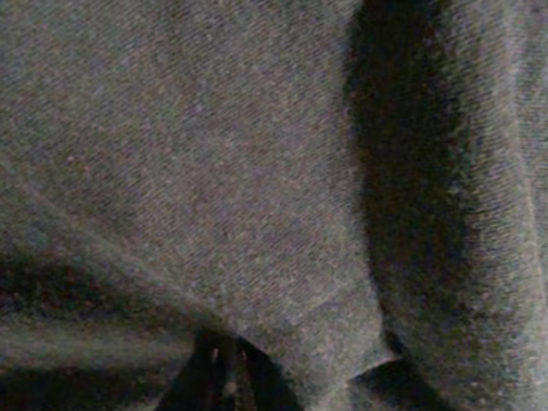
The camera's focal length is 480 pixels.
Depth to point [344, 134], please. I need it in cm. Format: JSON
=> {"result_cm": 10}
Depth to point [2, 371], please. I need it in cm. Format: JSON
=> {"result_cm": 11}
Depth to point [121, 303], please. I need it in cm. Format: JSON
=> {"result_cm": 10}
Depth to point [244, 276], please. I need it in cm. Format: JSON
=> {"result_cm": 10}
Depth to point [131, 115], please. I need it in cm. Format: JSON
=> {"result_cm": 9}
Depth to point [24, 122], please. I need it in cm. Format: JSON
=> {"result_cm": 8}
